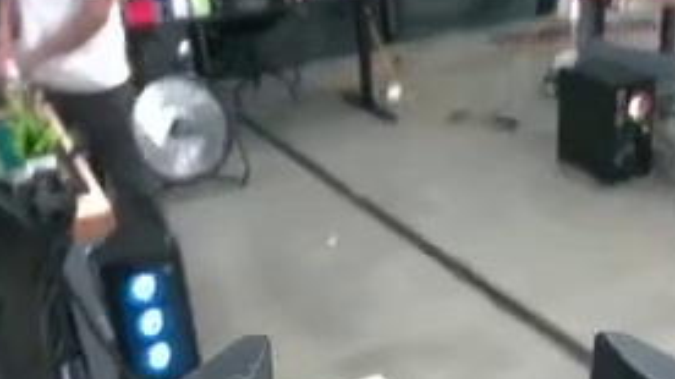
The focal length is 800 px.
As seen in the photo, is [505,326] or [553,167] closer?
[505,326]

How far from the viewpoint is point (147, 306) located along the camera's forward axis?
2.385 meters

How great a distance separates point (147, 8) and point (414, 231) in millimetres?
1790

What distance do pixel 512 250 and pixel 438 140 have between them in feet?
4.346

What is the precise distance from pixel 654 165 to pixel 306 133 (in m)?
1.965

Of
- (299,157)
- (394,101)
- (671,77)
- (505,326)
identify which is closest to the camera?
(505,326)

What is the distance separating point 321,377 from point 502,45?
402.7cm

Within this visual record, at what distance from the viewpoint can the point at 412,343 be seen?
101.88 inches

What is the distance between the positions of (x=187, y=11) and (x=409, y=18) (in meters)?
1.990

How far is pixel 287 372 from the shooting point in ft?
8.257

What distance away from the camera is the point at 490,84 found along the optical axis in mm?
5197

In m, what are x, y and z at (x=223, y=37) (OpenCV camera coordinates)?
(-0.703, -0.944, 5.108)

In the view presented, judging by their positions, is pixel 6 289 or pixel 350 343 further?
pixel 350 343

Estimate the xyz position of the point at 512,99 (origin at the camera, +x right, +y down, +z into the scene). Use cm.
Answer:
(107.0, -54.5, 483.6)

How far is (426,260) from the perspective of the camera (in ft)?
10.157

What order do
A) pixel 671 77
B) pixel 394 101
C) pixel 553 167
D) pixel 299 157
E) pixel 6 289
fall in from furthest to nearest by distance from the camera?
1. pixel 394 101
2. pixel 299 157
3. pixel 553 167
4. pixel 671 77
5. pixel 6 289

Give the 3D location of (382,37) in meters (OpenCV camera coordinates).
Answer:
(0.325, -1.044, 5.592)

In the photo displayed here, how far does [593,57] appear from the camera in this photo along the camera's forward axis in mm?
3627

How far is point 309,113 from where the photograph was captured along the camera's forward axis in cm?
502.3

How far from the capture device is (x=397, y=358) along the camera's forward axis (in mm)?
2524

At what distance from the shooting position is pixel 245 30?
5.136 m

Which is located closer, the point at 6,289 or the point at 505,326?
the point at 6,289

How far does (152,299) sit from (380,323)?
0.787 meters
